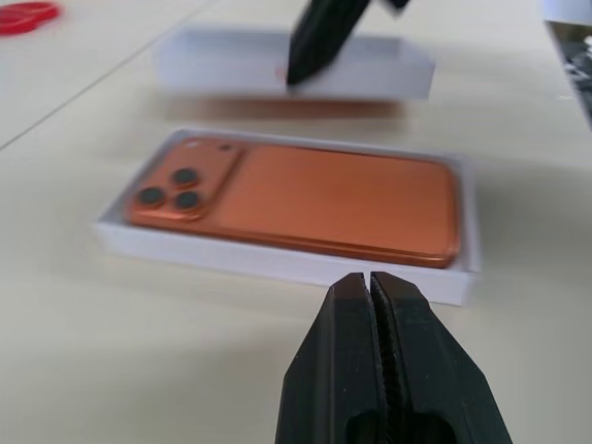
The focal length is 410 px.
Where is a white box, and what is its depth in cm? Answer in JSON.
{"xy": [449, 284], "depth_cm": 17.6}
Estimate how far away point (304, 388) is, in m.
0.063
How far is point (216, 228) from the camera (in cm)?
18.7
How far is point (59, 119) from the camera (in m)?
0.298
